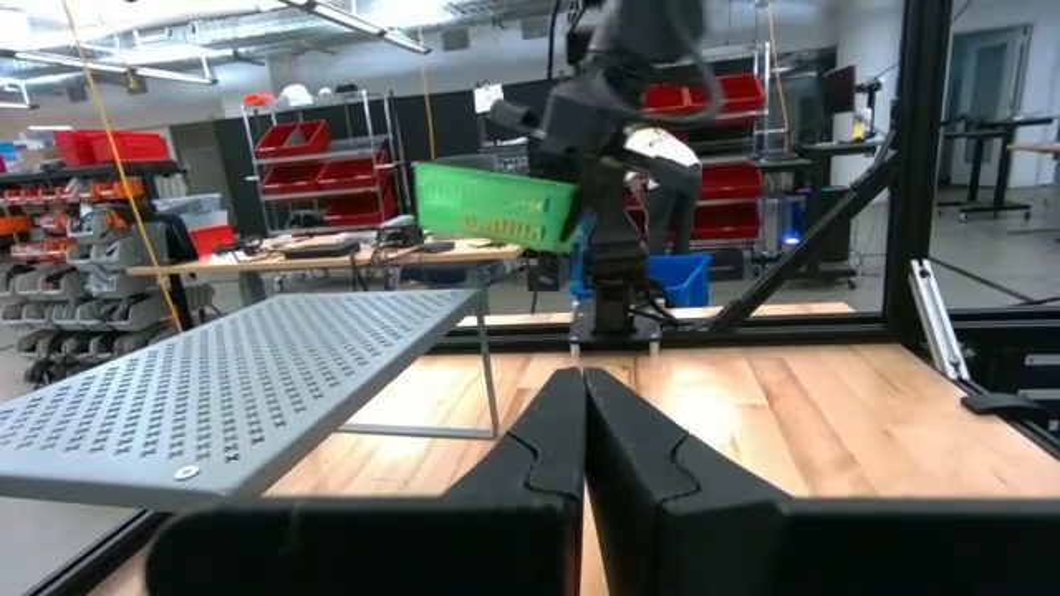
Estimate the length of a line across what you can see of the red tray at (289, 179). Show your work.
Physical size ≈ 48.7 cm
Opposite edges: (261, 181), (319, 176)
Size in pixels = √((319 − 261)² + (181 − 176)²) = 58 px
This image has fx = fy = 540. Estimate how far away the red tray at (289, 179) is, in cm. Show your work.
Depth = focal length × physical size ÷ size in pixels = 540 × 48.7 ÷ 58 = 453.4 cm
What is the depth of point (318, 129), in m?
4.235
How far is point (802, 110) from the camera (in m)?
3.860
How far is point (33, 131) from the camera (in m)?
2.548
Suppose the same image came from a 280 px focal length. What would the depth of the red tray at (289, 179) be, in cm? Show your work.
Depth = focal length × physical size ÷ size in pixels = 280 × 48.7 ÷ 58 = 235.1 cm
